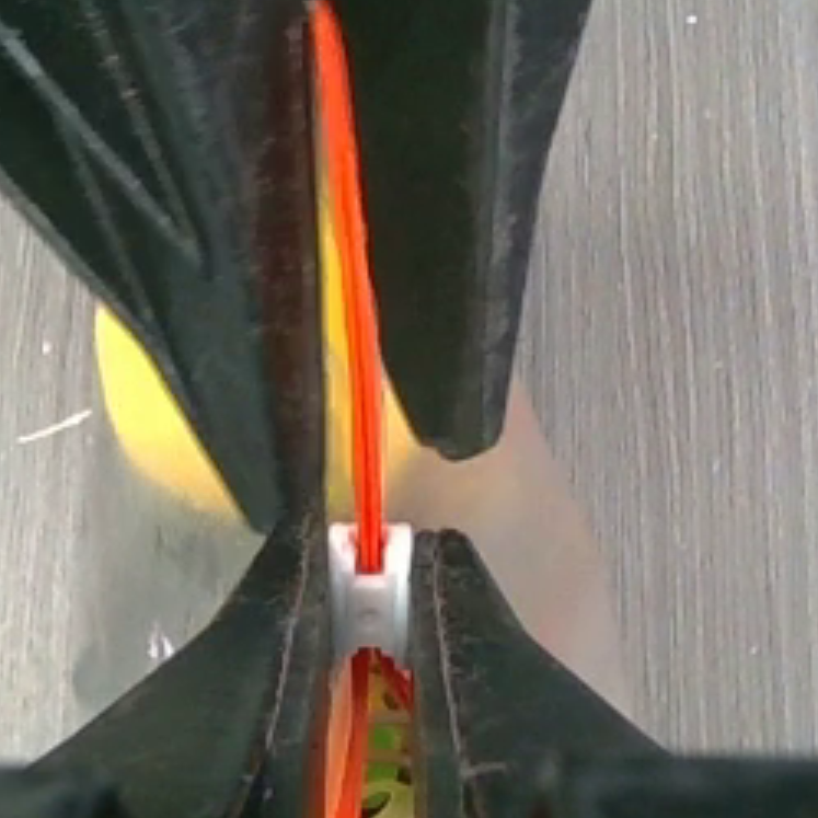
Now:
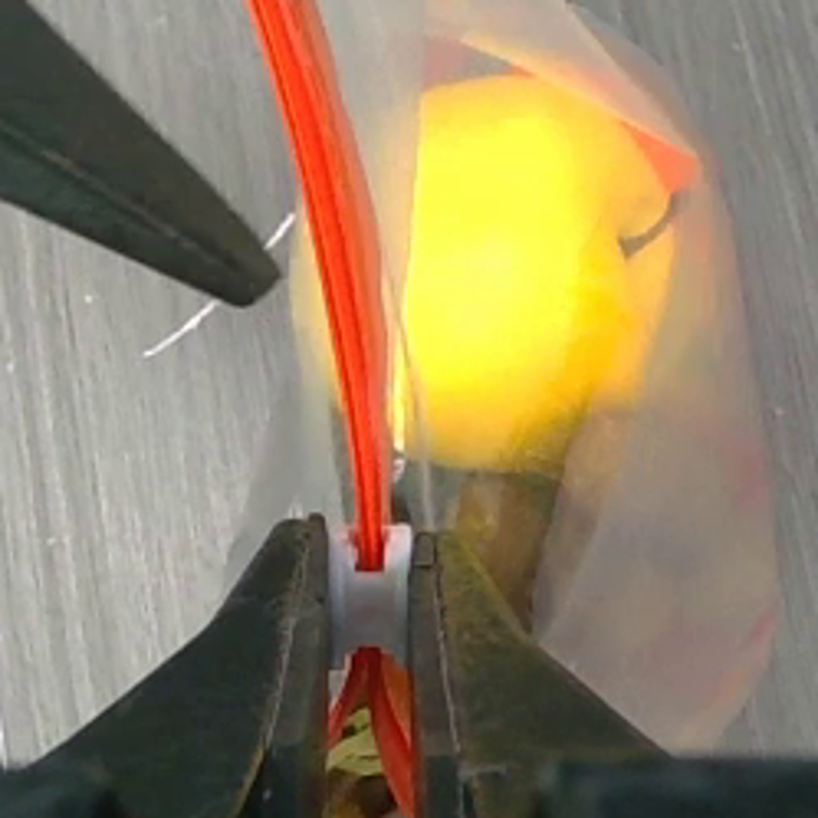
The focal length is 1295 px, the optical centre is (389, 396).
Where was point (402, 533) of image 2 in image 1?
on the gripper
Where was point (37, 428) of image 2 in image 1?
out of view
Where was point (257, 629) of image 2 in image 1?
on the gripper
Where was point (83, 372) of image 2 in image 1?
out of view
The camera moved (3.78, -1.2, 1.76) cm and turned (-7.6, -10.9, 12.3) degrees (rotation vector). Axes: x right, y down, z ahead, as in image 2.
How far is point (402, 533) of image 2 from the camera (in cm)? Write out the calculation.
In image 1: it moves with the camera, so can't triangulate
Estimated depth ≈ 14.1 cm
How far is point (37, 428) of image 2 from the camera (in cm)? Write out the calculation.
In image 1: out of view, so can't triangulate
Estimated depth ≈ 40.3 cm
